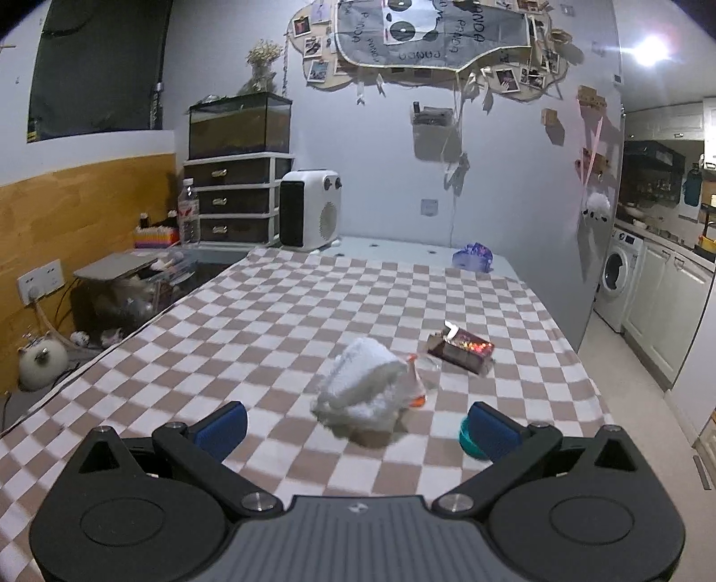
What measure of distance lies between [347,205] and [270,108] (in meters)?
0.424

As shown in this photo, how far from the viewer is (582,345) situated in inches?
78.93

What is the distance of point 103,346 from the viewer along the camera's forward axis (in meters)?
0.767

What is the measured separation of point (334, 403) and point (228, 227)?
2.742ft

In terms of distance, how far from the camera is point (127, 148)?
0.857 metres

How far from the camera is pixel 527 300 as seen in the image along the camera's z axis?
66.2 centimetres

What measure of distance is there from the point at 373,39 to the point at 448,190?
583 millimetres

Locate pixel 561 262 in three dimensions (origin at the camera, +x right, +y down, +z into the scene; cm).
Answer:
(70.3, -22.2, 98.0)

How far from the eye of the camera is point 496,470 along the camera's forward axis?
0.231ft

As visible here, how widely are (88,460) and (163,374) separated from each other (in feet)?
1.227

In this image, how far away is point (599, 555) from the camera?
0.035 meters

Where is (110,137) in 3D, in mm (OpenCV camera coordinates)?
(-848, -651, 770)

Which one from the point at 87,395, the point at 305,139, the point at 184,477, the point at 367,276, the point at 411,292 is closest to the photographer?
the point at 184,477

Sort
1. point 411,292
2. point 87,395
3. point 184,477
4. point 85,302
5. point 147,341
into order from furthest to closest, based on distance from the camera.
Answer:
point 85,302
point 411,292
point 147,341
point 87,395
point 184,477

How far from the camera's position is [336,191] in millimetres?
921

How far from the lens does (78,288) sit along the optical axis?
30.63 inches

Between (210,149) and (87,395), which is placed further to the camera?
(210,149)

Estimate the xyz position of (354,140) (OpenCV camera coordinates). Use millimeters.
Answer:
(-11, -611, 977)

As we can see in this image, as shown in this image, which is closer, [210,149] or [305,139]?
[210,149]

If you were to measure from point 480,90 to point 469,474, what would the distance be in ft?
3.485

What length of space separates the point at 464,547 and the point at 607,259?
10.590ft

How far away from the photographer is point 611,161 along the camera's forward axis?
771 millimetres

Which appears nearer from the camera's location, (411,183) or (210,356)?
(210,356)
